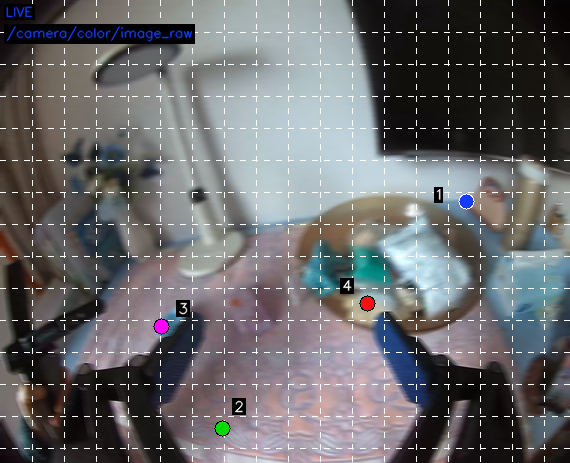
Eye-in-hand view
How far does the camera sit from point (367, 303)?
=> 23.4 cm.
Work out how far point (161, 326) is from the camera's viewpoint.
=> 30.7 cm.
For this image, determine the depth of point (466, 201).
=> 42.3 cm.
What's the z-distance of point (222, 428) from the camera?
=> 18.5 cm.
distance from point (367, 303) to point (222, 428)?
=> 22.8 cm.
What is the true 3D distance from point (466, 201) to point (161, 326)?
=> 73.4 cm.
